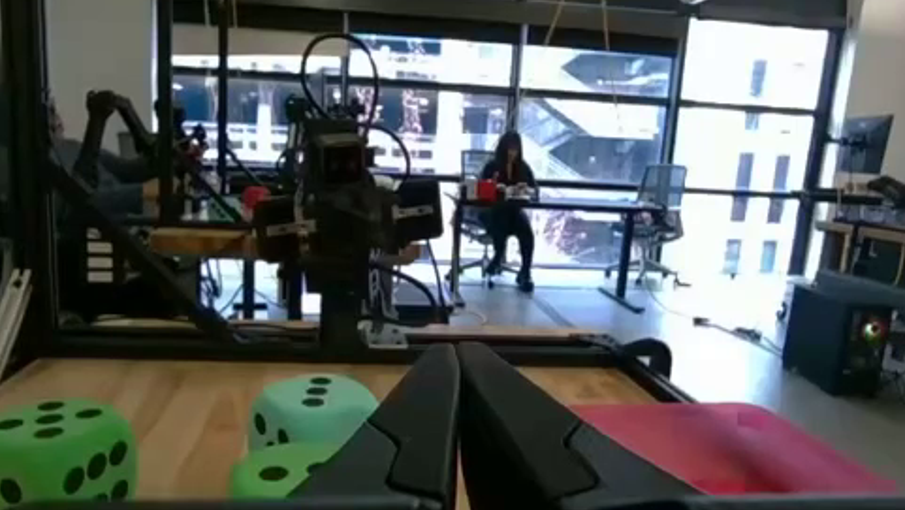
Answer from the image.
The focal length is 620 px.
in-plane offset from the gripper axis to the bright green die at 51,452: left by 0.23 metres, down by 0.18 metres
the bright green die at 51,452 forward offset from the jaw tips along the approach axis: 0.21 metres
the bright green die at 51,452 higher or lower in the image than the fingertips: lower
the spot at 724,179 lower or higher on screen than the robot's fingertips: higher
